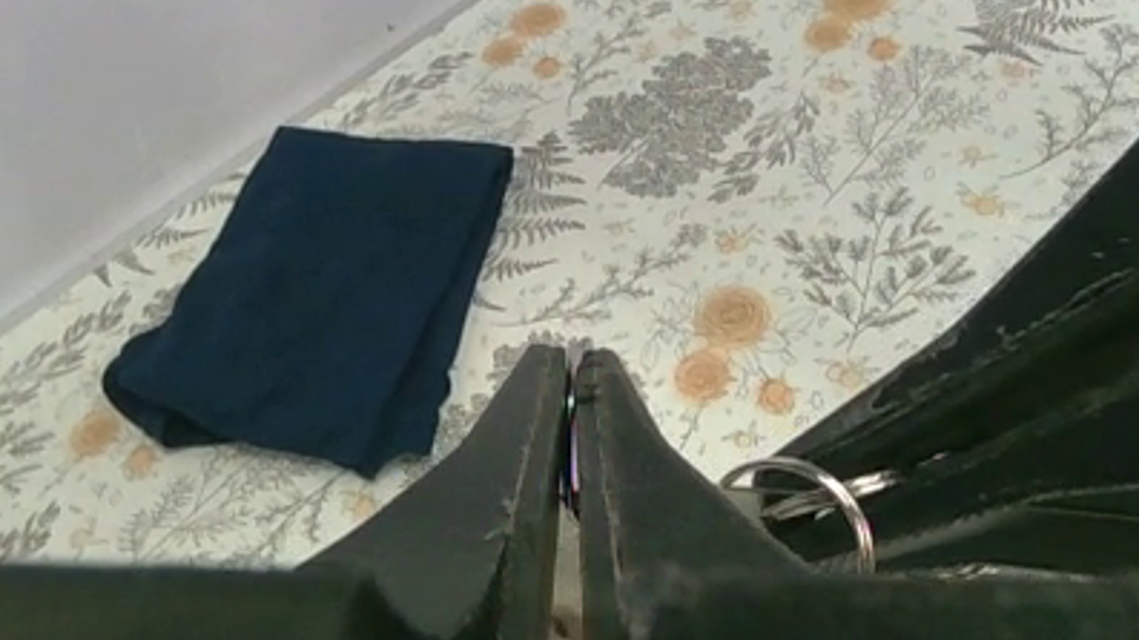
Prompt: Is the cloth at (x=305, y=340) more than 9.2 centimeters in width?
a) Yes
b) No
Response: a

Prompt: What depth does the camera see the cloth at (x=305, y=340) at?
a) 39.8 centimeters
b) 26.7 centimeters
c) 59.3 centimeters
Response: c

